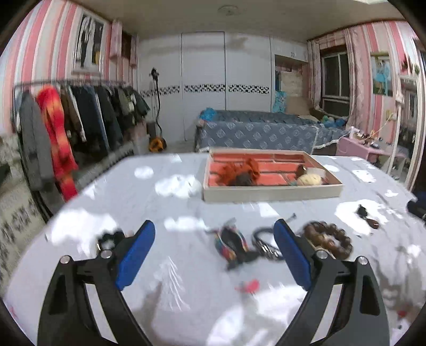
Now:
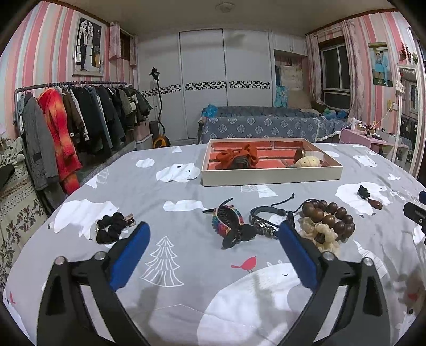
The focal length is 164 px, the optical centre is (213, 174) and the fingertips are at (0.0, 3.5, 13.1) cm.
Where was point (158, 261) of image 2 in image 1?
[163, 282]
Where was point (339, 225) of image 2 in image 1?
[338, 249]
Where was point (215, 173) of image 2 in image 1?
[217, 191]
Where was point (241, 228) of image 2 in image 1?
[245, 252]
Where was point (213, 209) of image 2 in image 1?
[216, 230]
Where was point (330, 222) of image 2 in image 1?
[330, 247]
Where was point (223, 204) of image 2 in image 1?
[225, 224]
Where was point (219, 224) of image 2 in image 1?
[223, 247]
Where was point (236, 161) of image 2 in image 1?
[239, 178]
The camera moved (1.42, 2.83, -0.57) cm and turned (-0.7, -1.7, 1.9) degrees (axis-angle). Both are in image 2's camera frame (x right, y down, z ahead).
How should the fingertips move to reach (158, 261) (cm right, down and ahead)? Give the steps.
Same point in image 1: (163, 282)
Lens distortion: too large to triangulate
Depth by eye ~ 17.2 cm
Right of the camera ~ -6.6 cm
Down from the camera ~ 10.5 cm
Offset = (right, down, depth) - fingertips = (-6.6, 10.5, 17.2) - (0.0, 3.5, 13.1) = (-6.6, 7.0, 4.1) cm
Between the fingers? no
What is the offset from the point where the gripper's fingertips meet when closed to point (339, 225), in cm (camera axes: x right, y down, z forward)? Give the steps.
Same point in image 1: (338, 249)
Lens distortion: too large to triangulate
Depth by eye ~ 15.6 cm
Right of the camera ~ 16.1 cm
Down from the camera ~ 6.4 cm
Offset = (right, down, depth) - fingertips = (16.1, 6.4, 15.6) - (0.0, 3.5, 13.1) = (16.1, 2.9, 2.5) cm
Between the fingers? no
